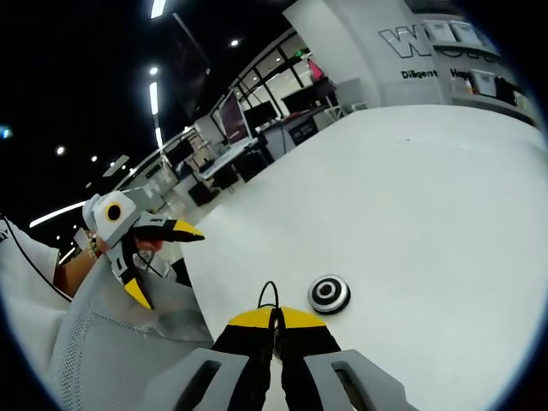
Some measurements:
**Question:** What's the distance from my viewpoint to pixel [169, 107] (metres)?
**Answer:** about 3.049 metres

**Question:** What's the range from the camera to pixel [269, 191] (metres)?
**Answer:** about 0.480 metres

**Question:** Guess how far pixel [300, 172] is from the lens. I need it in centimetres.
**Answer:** about 48.5 centimetres

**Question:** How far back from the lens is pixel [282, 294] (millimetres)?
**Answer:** about 209 millimetres

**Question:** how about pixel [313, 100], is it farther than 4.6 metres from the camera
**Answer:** no

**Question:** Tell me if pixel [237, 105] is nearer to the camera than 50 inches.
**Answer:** yes

